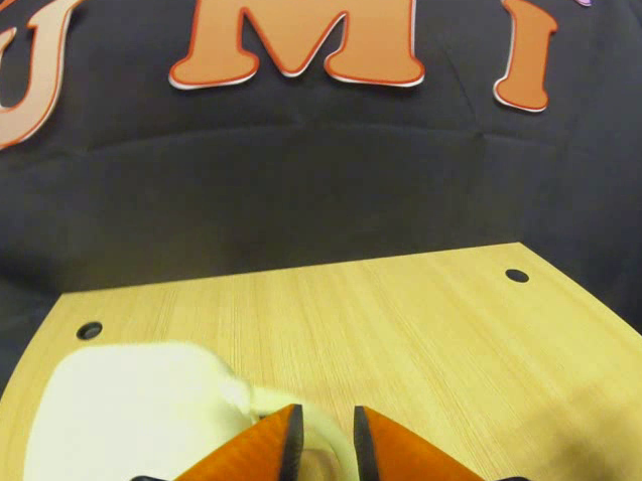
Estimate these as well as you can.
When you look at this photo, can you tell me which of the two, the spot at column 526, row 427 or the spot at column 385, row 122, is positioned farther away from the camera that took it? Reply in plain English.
the spot at column 385, row 122

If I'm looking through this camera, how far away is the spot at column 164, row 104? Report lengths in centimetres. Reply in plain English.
It's 37.7 cm away.

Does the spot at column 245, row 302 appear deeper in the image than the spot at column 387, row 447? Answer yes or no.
Yes

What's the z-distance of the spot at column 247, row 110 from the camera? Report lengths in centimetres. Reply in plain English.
Roughly 41.7 cm from the viewpoint.

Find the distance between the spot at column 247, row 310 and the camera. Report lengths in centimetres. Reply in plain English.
I'd estimate 51.4 cm.

